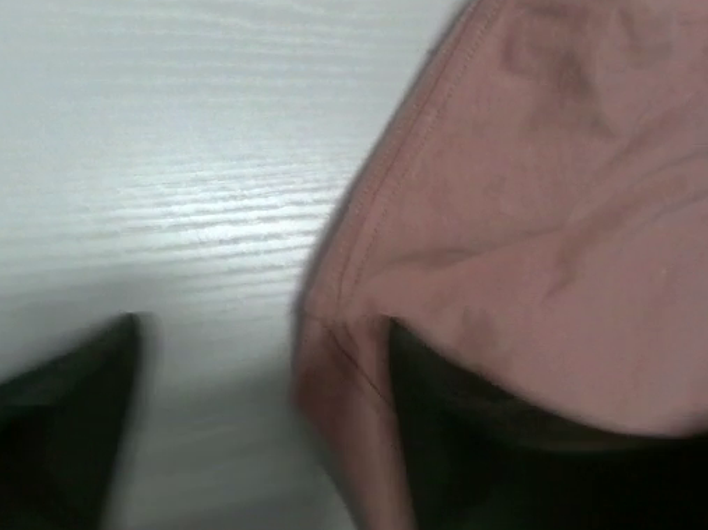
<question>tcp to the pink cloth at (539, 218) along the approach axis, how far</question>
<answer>0.045 m</answer>
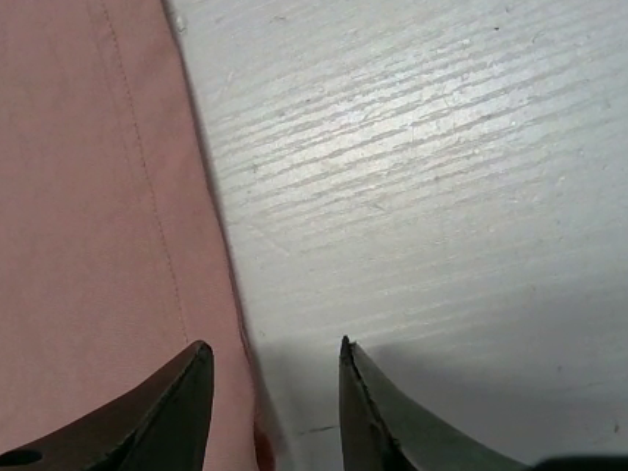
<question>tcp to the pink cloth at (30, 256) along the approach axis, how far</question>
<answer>0.053 m</answer>
